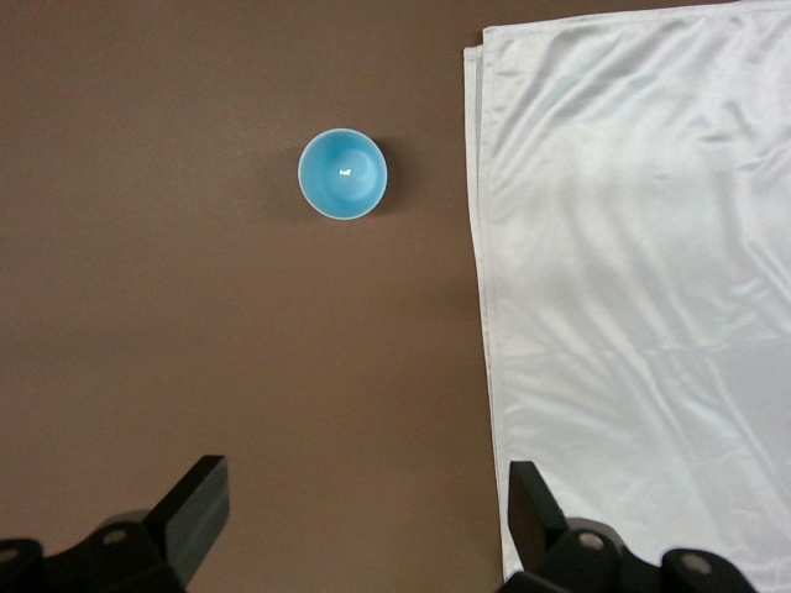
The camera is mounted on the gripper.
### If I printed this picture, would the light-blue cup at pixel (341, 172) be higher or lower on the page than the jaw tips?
Higher.

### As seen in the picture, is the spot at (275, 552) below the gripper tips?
Yes.

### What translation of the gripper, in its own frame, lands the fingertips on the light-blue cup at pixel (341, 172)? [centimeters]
left 5, then up 17, then forward 34

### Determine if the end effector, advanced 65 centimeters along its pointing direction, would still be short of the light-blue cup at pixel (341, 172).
No.

